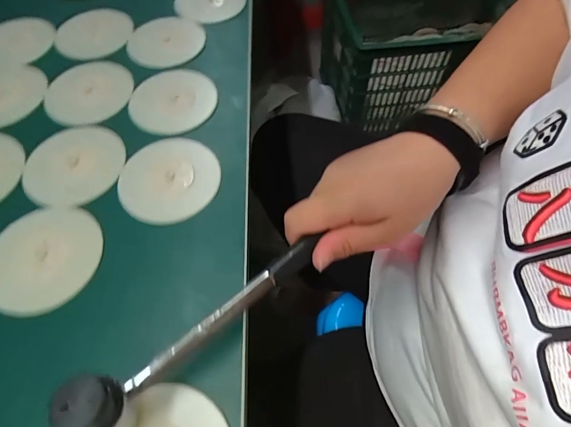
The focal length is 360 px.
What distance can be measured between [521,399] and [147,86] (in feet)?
1.280

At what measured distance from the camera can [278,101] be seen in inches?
41.88

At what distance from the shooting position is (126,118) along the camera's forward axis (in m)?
0.351

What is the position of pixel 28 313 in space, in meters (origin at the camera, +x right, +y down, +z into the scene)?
(-0.183, 0.071, 0.256)

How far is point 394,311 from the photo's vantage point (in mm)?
345

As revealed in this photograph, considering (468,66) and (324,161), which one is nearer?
(468,66)

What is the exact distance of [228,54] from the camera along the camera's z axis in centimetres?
39.5

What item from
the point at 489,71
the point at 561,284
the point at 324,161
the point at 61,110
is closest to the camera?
the point at 561,284

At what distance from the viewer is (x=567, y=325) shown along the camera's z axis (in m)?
0.180

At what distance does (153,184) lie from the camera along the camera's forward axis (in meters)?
0.307

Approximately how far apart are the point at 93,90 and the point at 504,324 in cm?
41.2

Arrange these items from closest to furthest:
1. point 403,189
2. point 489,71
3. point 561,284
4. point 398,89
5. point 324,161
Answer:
point 561,284
point 403,189
point 489,71
point 324,161
point 398,89

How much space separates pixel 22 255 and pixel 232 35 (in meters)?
0.306

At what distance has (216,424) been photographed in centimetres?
22.1

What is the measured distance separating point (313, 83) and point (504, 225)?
111.1 cm

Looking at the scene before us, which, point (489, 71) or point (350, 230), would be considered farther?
point (489, 71)

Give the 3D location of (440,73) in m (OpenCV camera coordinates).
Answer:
(0.432, -0.390, 1.000)

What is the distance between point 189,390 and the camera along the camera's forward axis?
23.1cm

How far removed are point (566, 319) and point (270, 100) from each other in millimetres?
967

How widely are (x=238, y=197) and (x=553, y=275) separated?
0.738 feet

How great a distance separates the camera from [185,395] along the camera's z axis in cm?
23.0

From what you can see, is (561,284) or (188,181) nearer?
(561,284)

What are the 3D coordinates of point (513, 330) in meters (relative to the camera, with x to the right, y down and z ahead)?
(0.124, 0.064, 0.195)
